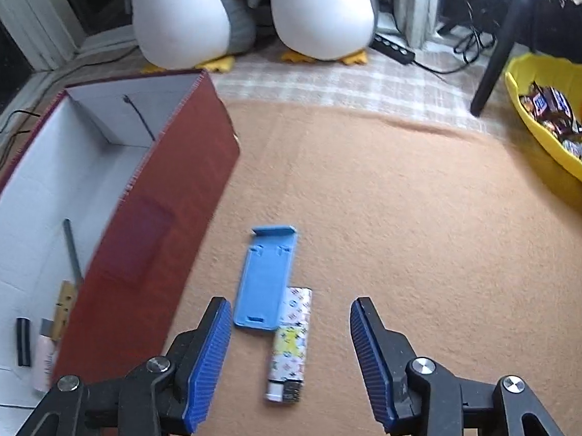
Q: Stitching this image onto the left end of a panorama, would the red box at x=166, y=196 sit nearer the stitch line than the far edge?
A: no
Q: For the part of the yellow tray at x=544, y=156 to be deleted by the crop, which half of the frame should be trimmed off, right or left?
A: right
